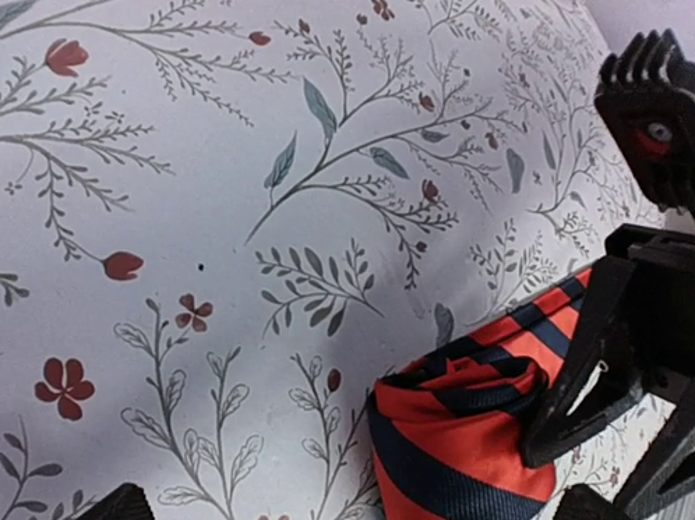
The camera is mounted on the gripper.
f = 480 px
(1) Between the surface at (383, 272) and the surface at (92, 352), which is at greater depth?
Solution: The surface at (383, 272), it's more distant.
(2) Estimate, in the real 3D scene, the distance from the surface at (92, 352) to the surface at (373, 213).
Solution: Roughly 12.1 centimeters.
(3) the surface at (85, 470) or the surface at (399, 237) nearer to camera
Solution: The surface at (85, 470) is nearer the lens.
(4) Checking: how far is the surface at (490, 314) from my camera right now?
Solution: 23.0 centimeters from the camera.
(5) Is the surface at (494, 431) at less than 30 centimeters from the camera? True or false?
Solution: True.
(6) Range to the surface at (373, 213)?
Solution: That's 19.6 centimeters.
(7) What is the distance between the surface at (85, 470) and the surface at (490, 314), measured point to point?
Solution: Straight line: 19.0 centimeters.
